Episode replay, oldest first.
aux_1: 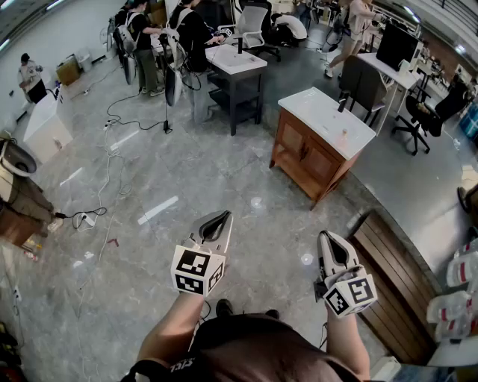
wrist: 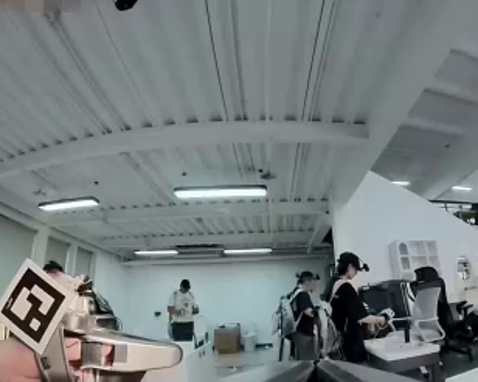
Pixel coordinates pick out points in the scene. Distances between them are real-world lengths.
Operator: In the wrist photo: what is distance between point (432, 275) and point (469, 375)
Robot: 1.79 m.
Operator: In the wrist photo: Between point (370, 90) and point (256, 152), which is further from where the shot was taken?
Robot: Point (256, 152).
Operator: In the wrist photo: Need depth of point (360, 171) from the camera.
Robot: 2.60 m.
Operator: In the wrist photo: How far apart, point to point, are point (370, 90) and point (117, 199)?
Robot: 4.08 m.
